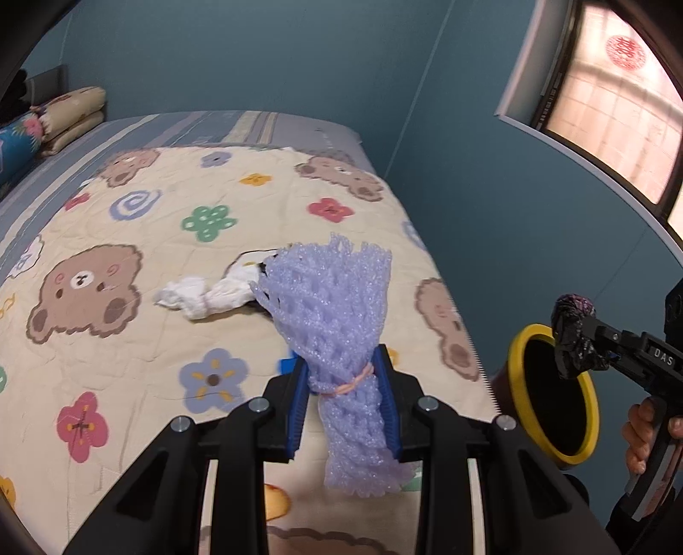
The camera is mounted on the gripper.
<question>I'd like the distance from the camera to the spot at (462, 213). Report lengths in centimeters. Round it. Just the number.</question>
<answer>91</answer>
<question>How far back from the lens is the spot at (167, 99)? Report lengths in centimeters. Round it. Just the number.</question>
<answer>103</answer>
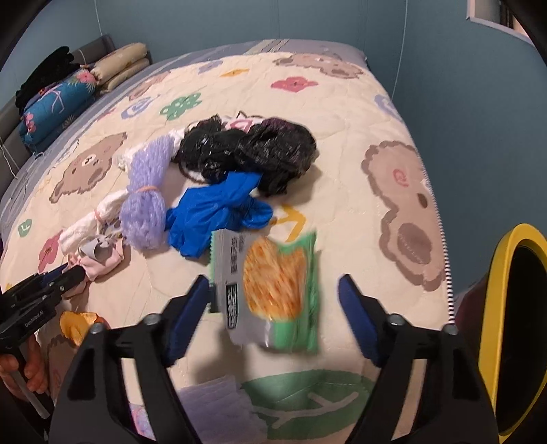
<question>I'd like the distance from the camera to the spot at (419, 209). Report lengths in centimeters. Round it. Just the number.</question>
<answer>16</answer>
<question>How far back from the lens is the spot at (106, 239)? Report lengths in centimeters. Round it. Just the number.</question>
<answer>16</answer>
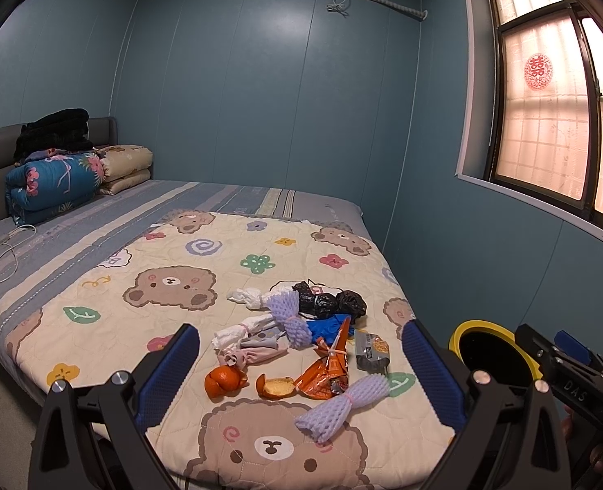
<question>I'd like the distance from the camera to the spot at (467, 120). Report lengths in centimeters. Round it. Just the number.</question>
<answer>89</answer>
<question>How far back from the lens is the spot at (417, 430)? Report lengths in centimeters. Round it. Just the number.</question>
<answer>25</answer>
